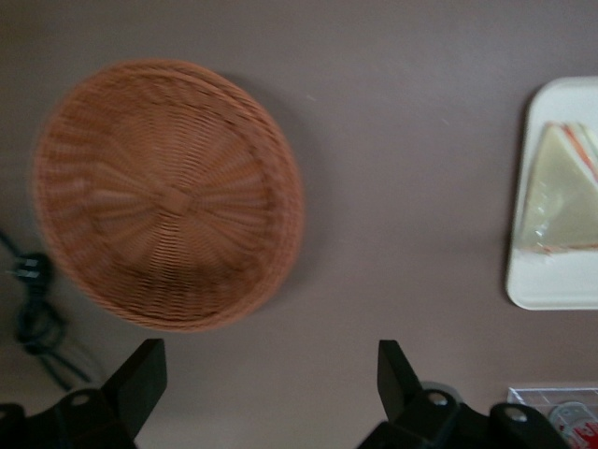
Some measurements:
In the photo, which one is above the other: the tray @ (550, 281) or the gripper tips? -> the tray @ (550, 281)
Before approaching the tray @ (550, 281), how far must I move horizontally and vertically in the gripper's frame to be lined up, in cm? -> right by 32.1 centimetres, down by 5.8 centimetres
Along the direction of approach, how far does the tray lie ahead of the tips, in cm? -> 27.3 centimetres
